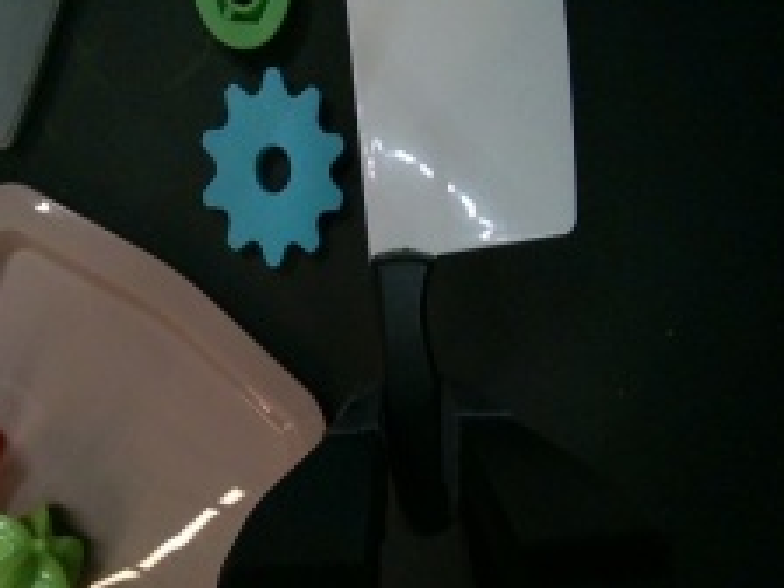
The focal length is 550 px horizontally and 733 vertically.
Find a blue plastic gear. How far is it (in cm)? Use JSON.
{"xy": [271, 120], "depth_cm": 21.2}
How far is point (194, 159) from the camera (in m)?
0.219
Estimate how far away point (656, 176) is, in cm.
22.0
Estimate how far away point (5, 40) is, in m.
0.194
